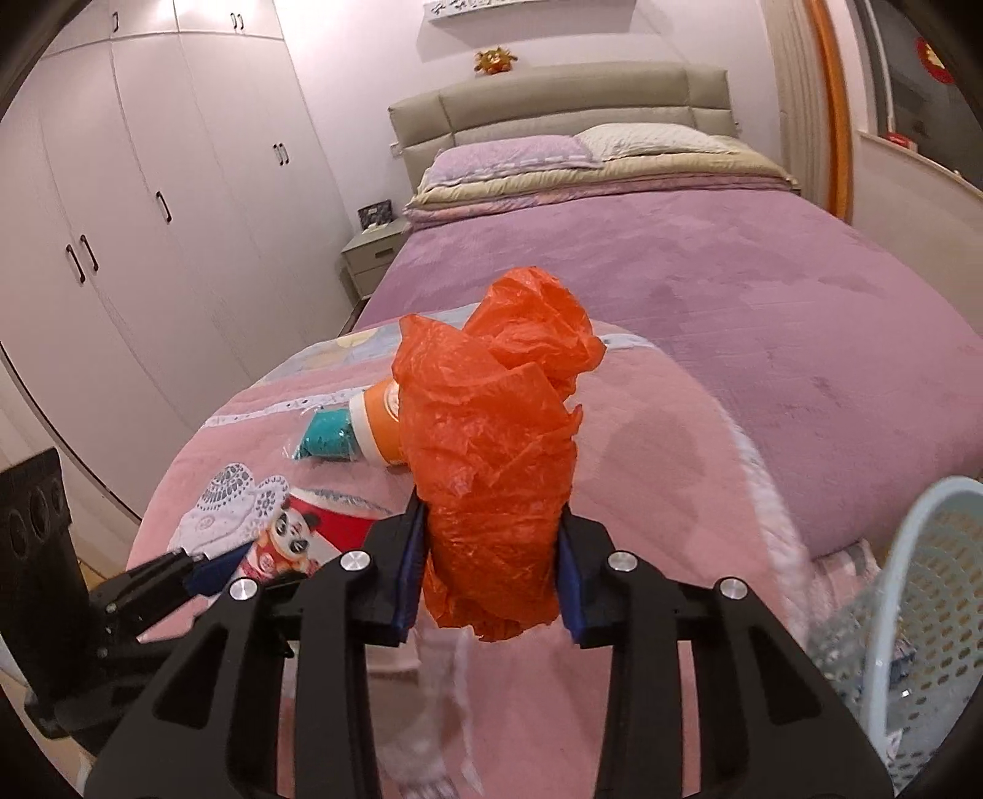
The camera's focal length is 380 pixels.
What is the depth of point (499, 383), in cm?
9.8
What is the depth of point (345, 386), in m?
0.333
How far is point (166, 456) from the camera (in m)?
0.833
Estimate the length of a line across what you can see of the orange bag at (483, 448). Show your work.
Actual size ≈ 5.0 cm
Edges: (400, 434), (574, 465)
Size in the image = √((574 − 400)² + (465 − 434)²) = 177 px
